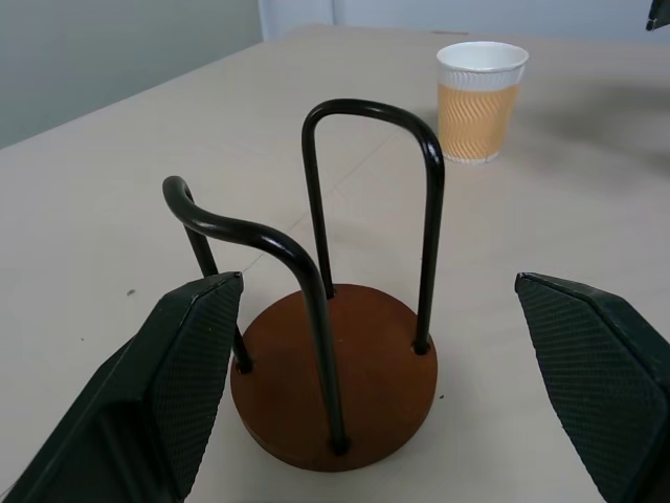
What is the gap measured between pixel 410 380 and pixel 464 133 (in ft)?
0.774

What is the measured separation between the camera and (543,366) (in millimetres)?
93

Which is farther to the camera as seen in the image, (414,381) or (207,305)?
(414,381)

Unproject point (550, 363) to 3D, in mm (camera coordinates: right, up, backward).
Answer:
(47, -24, -90)

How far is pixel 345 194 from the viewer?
351mm

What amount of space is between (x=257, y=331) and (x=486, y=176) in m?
0.240

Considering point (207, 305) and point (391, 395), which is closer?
point (207, 305)

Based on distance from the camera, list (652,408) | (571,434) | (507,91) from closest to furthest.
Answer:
(652,408) → (571,434) → (507,91)

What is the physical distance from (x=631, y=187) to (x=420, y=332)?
0.245 metres

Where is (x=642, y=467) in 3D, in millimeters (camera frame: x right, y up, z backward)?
(47, -33, -63)

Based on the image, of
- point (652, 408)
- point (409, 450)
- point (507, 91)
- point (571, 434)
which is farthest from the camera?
point (507, 91)

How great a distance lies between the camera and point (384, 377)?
202 millimetres

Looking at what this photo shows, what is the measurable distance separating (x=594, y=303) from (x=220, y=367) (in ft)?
0.247

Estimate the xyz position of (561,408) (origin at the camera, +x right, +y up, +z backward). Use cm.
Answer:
(4.7, -3.2, -8.5)

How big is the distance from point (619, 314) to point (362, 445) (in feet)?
0.441

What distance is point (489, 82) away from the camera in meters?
0.317

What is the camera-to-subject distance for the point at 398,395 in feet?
0.641

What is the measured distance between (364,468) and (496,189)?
24.8 cm

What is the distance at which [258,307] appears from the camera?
0.259 metres

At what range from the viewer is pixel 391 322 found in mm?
227

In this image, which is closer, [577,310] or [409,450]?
[577,310]

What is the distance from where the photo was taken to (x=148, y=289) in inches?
11.15

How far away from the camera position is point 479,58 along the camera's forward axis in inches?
14.15
